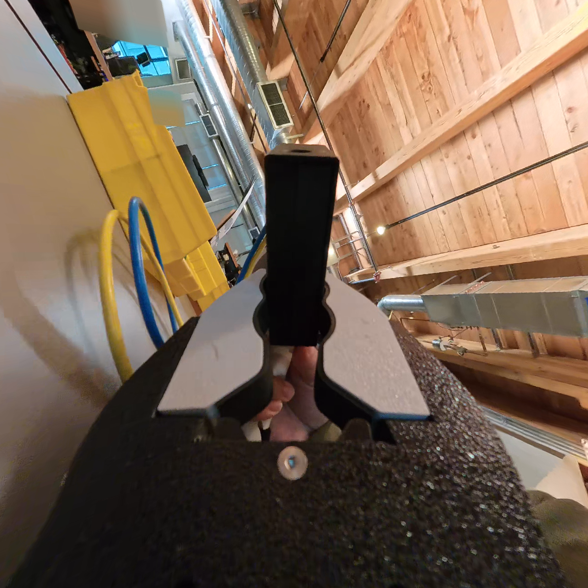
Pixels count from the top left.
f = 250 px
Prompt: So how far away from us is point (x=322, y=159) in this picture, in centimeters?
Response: 8.0

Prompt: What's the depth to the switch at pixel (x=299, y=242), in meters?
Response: 0.097

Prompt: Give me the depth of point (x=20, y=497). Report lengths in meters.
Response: 0.064

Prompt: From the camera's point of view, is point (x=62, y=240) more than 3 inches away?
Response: yes

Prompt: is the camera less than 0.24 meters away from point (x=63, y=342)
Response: yes

